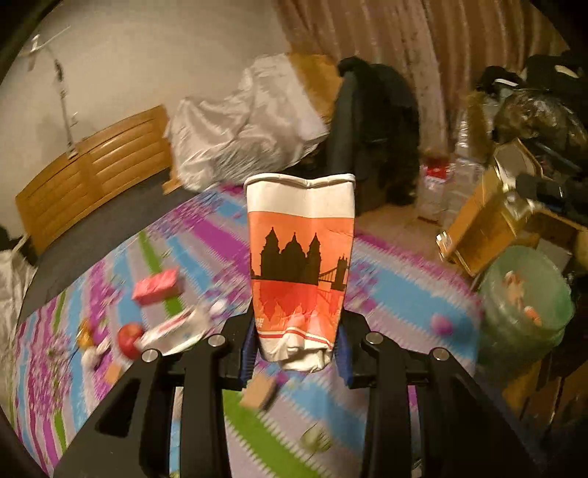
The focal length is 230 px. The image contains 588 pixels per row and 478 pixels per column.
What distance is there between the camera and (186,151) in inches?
44.45

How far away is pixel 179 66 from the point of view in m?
1.191

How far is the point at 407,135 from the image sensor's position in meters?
1.048

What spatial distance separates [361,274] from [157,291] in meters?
0.433

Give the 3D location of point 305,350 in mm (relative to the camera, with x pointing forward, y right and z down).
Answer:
(90, 4, 46)

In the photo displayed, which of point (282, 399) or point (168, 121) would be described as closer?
point (282, 399)

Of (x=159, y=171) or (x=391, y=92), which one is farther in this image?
(x=159, y=171)

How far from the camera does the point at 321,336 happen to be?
90mm

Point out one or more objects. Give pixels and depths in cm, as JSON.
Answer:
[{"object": "crushed orange paper cup", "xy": [301, 272], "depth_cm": 9.6}]

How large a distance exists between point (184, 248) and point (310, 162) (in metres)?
1.144

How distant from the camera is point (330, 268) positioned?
90 millimetres

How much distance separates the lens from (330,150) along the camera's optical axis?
46.29 inches

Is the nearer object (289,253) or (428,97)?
(289,253)

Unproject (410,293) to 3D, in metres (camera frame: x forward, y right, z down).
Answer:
(0.348, 0.196, 0.086)

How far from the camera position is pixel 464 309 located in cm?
30.0

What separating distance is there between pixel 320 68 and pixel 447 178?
118.7 centimetres

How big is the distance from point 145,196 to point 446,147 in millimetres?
1767

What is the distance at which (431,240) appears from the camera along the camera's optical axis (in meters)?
1.216
